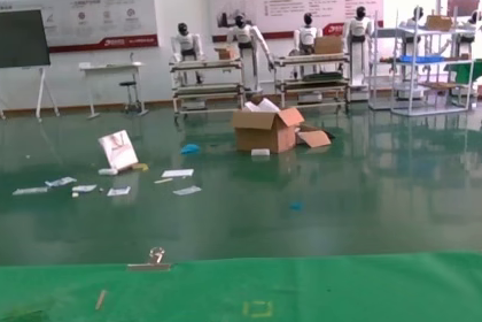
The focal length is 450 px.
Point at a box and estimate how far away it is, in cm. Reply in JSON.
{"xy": [258, 130], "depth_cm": 421.1}
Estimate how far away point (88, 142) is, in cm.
527.1
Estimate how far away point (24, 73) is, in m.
6.653
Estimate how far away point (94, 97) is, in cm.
685.1
